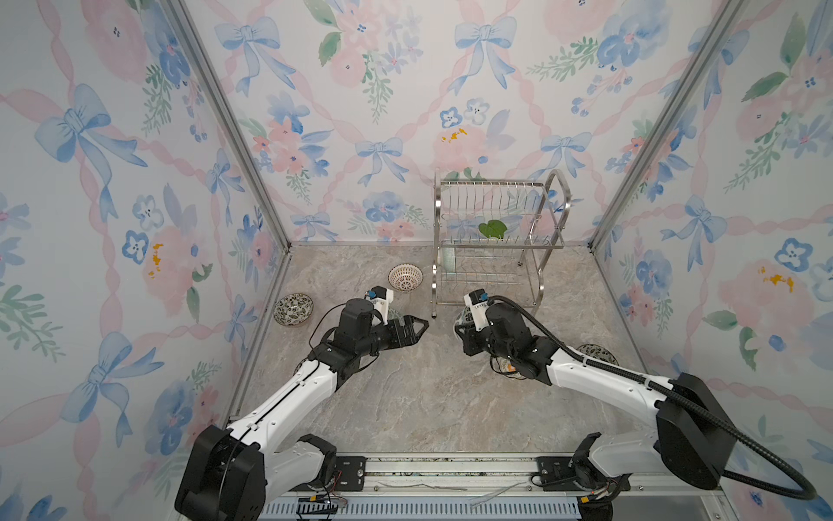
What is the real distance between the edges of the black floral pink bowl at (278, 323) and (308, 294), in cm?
12.2
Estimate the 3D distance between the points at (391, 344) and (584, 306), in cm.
69.1
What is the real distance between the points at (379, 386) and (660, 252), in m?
0.887
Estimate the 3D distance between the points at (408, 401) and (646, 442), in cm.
52.9
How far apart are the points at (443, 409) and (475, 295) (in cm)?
33.1
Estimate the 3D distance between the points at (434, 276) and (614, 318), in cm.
59.9
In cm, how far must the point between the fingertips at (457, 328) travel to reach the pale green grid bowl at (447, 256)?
27.0
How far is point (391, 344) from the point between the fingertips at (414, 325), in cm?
10.5
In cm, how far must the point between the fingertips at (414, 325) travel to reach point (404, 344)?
10.5
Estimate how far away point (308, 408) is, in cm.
53.0
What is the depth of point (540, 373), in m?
0.607
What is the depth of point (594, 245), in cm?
124.9
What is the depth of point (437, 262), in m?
1.055
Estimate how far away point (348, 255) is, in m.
1.200
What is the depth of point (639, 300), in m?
1.033
